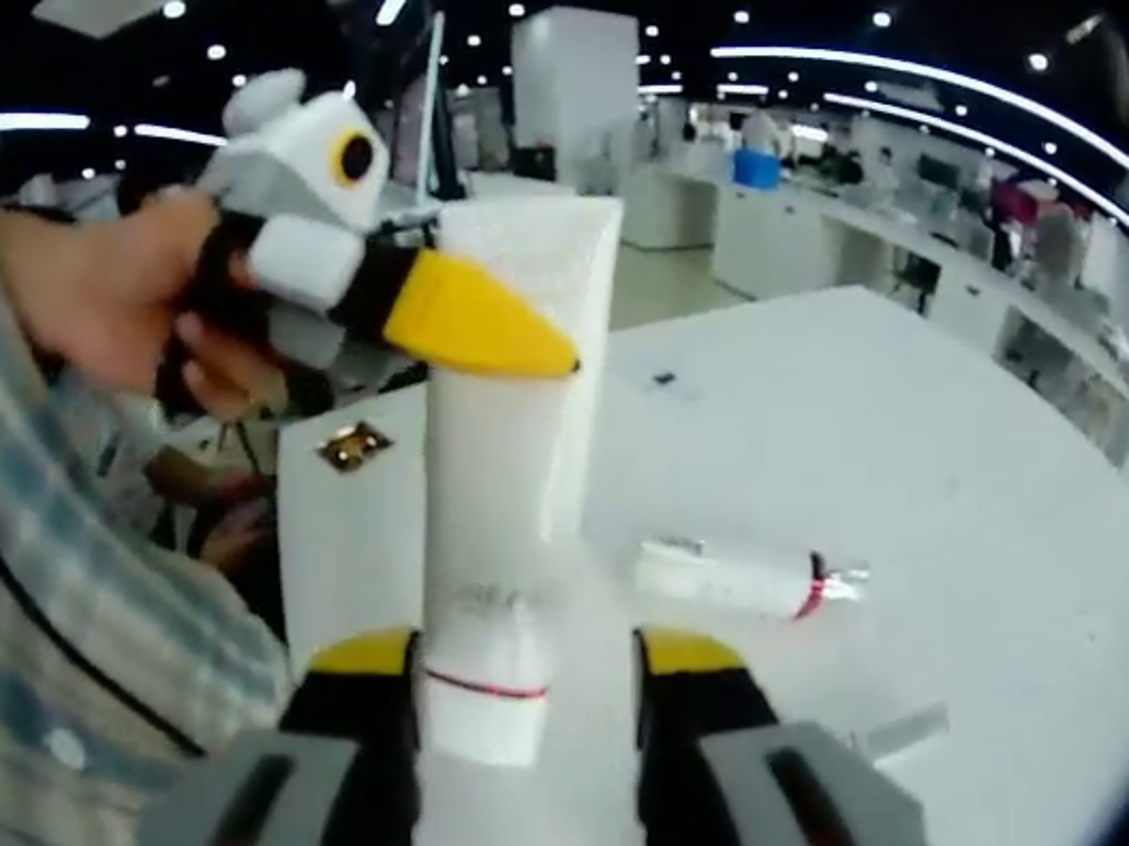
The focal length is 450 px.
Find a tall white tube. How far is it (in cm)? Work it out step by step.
Pixel: (509, 443)
Endpoints: (428, 472), (584, 484)
Apparent size = √((584 - 428)² + (484 - 472)²) = 156 px
True size ≈ 4.3 cm
Depth = focal length · true size / apparent size = 450 · 4.3 / 156 = 12.4 cm
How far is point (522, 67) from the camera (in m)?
3.44
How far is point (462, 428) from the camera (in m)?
0.12
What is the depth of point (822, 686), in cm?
19.6
